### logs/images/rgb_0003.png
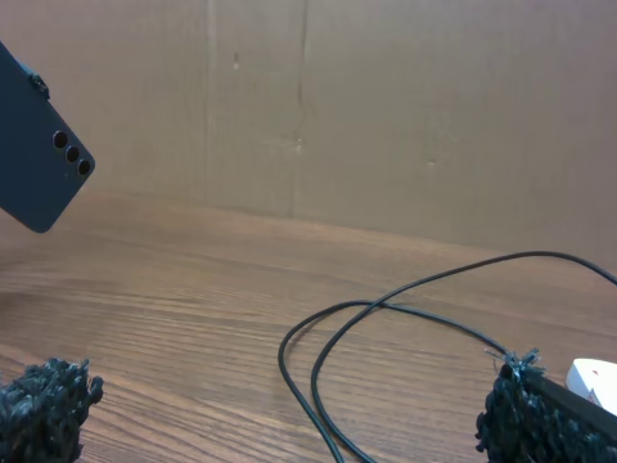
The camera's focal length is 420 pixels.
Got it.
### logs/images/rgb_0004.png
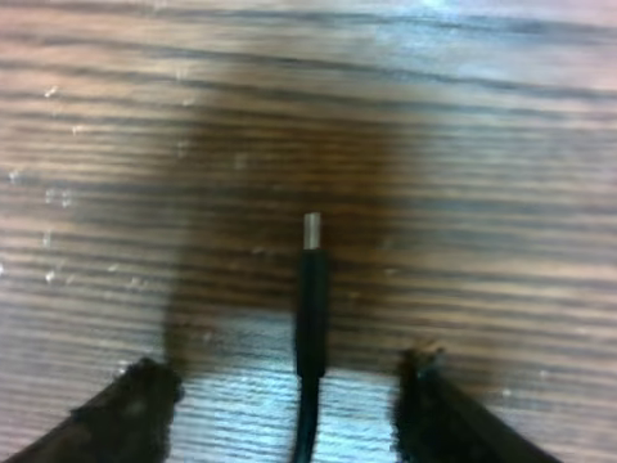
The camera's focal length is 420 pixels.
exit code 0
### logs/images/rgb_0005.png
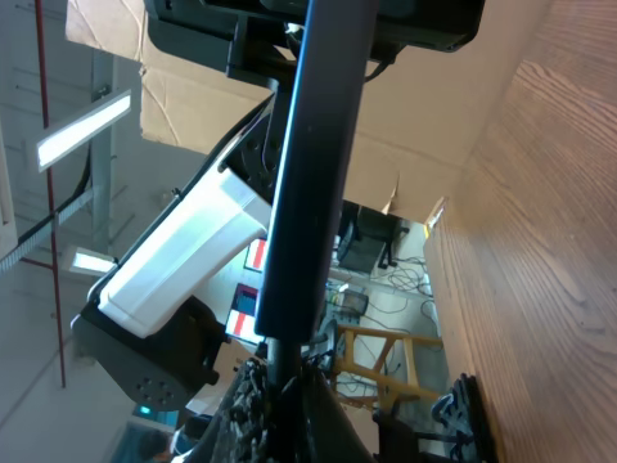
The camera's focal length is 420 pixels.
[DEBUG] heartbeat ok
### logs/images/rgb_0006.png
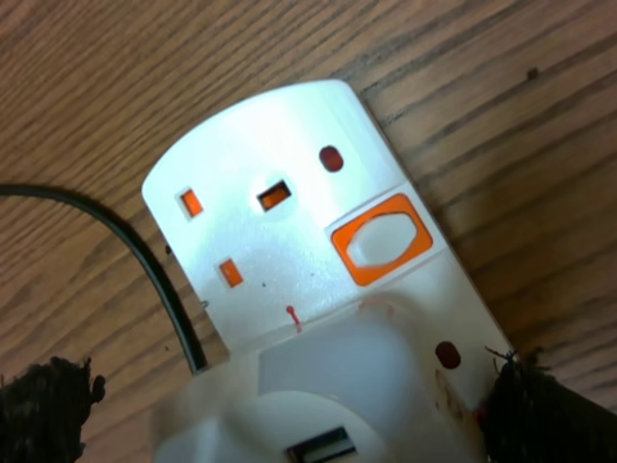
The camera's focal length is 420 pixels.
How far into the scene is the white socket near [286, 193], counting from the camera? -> 10.8 centimeters.
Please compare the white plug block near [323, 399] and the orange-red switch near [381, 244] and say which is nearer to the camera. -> The white plug block.
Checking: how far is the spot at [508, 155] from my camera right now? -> 11.4 centimeters.
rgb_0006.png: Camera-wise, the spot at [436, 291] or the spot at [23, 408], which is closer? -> The spot at [23, 408].
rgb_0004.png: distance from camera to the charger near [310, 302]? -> 9.3 centimeters.
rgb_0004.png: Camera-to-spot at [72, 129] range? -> 9.1 centimeters.
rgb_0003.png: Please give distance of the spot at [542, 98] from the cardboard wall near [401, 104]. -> 16.8 centimeters.
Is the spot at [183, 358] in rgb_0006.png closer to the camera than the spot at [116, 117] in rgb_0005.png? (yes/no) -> Yes.
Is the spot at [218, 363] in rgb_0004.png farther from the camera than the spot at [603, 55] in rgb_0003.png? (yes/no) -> No.
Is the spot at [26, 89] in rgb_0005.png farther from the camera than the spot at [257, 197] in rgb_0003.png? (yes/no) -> Yes.
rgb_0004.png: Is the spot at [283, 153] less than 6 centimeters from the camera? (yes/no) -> No.
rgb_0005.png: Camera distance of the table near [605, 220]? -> 44.2 centimeters.
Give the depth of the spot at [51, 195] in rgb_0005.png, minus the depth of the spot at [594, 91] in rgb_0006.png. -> 375.9 centimeters.
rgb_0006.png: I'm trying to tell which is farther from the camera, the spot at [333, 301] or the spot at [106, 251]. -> The spot at [106, 251].
